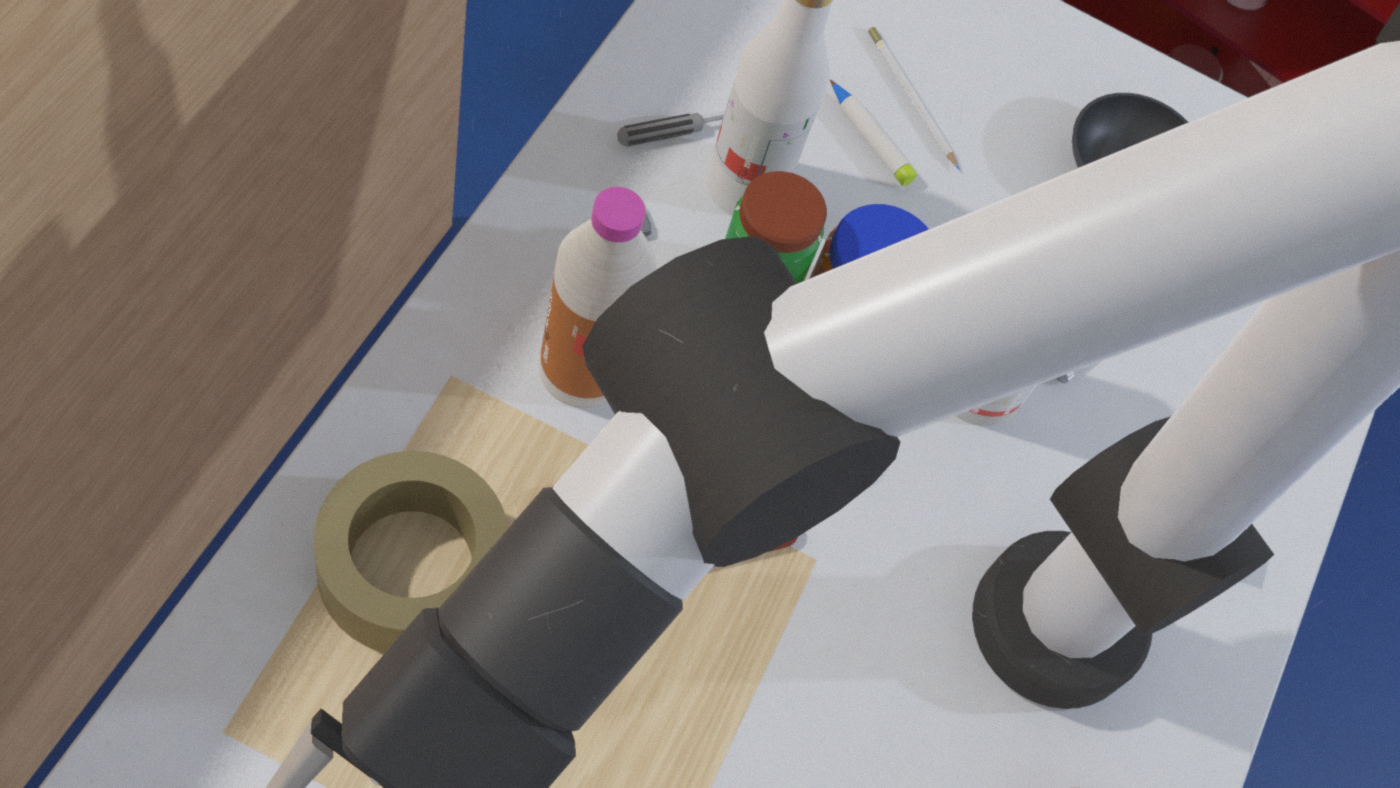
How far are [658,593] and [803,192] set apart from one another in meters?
0.510

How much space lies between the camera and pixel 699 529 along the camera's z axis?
594mm

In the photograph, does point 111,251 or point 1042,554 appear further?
point 111,251

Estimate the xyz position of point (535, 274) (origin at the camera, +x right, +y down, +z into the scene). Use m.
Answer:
(-0.114, -0.083, 1.145)

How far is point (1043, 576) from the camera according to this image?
102.4 cm

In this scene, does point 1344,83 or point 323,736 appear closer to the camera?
point 1344,83

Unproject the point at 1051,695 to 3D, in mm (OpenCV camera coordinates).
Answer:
(222, 190, 1040)

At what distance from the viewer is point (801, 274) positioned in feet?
3.561

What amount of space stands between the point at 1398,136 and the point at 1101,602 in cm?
49.3

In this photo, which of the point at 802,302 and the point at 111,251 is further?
the point at 111,251

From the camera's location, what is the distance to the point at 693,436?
1.928ft

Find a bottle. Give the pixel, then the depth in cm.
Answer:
(590, 290), 97.9 cm

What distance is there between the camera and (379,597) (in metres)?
0.970

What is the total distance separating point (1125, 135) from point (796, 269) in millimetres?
364

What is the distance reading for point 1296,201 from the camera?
20.84 inches

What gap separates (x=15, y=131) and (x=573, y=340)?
1.302 ft

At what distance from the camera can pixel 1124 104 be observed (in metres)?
1.278

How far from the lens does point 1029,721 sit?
1.055 m
